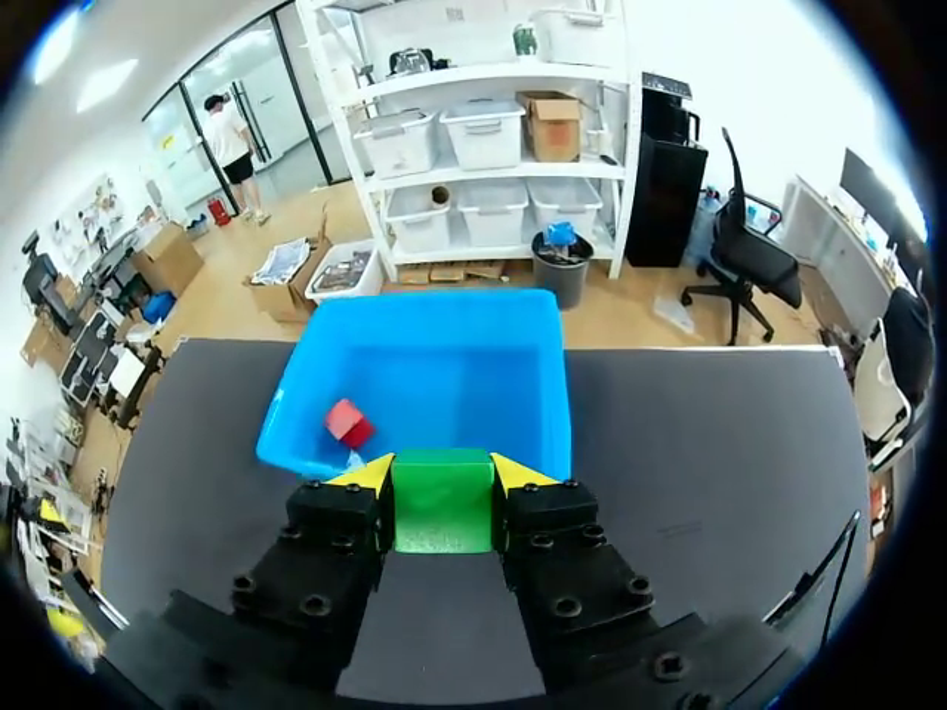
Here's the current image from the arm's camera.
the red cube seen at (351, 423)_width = 4.0 centimeters
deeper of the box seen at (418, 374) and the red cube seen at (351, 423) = The box
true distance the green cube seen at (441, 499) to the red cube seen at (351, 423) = 17.5 centimeters
